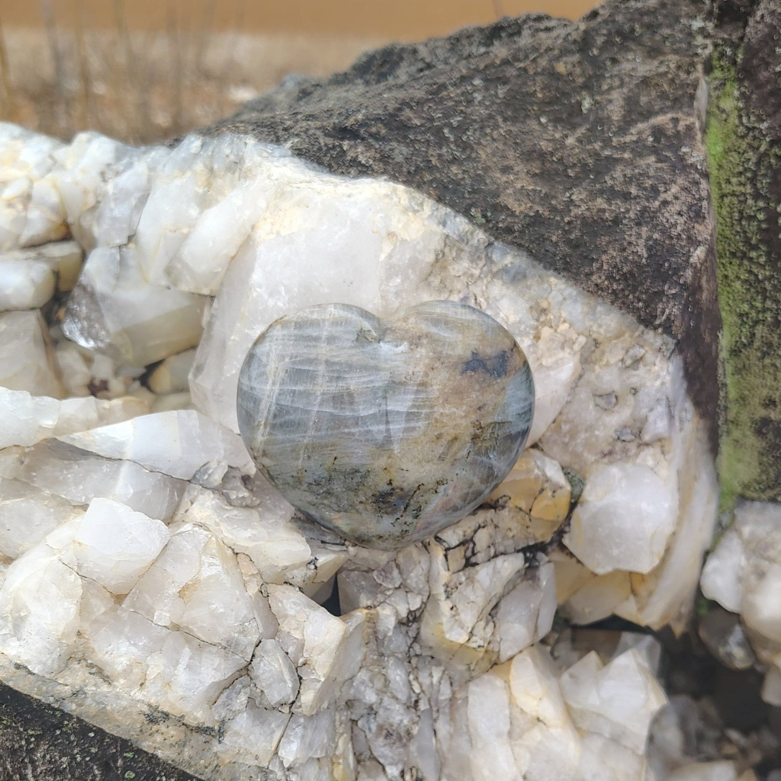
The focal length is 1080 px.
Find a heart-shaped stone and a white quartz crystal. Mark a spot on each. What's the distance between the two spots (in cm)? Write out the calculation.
Heart-shaped stone: at (385, 415), depth ≈ 22.3 cm
White quartz crystal: at (166, 442), depth ≈ 24.8 cm
Offset in the image plane ≈ 5.1 cm
Depth offset = 24.8 - 22.3 = 2.5 cm
Distance = √(offset in the image plane² + depth offset²) = √(5.1² + 2.5²) = 5.7 cm
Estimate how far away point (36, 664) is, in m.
0.215
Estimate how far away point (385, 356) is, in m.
0.226
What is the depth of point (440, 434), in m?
0.224
